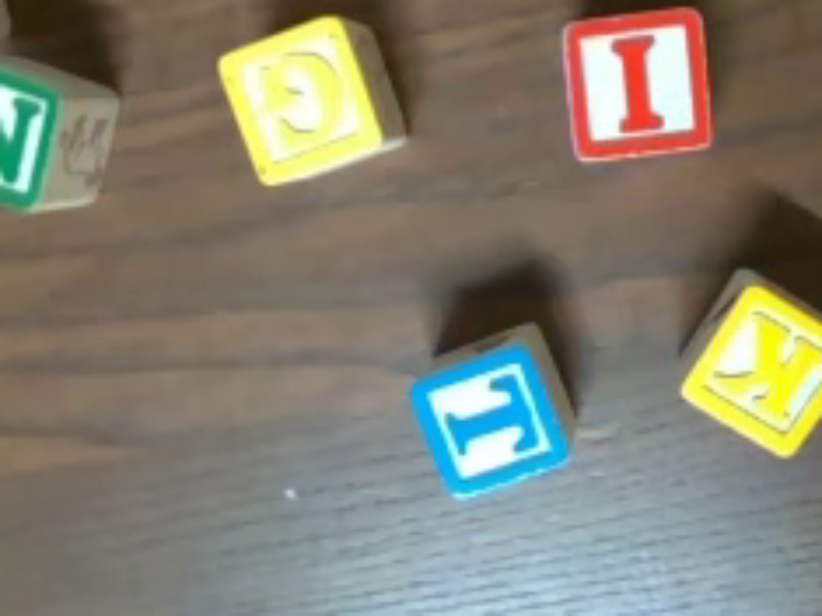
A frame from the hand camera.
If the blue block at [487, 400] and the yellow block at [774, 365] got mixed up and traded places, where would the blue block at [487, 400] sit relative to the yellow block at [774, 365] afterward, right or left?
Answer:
right
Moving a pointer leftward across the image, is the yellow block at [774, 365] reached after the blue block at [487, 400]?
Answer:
no
